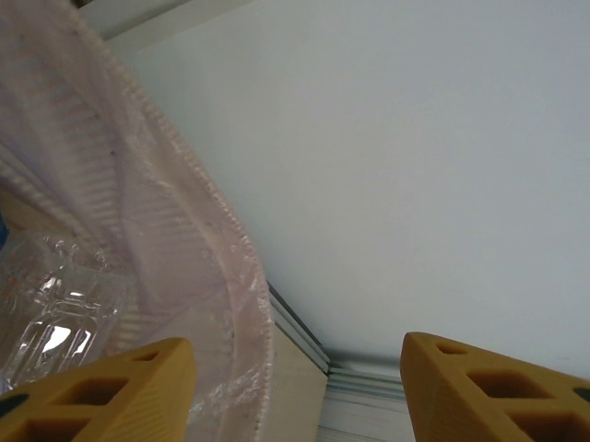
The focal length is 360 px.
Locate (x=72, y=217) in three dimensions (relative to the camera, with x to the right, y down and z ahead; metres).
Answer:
(-0.106, 0.000, 0.173)

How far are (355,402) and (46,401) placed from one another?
1.021m

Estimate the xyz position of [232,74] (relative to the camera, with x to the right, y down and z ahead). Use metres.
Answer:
(-0.070, -0.173, 0.427)

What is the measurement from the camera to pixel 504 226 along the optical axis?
49.6 cm

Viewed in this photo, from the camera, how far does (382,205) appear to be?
53.0 centimetres

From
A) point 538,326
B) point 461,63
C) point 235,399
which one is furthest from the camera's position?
point 538,326

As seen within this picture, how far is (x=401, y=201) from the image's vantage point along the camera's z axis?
1.675 ft

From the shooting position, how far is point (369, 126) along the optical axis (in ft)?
1.412

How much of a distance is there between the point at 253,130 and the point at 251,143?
24 millimetres

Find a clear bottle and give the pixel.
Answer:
[51,318]

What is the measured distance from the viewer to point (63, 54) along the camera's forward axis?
4.18 inches

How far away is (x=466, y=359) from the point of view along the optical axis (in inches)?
2.92

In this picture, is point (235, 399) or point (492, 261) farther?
point (492, 261)

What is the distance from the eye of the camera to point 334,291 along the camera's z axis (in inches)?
30.40

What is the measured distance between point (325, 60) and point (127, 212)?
0.975ft

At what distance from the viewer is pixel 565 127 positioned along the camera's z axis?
36.4 cm

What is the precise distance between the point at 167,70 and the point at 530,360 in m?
0.904

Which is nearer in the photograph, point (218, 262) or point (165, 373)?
point (165, 373)
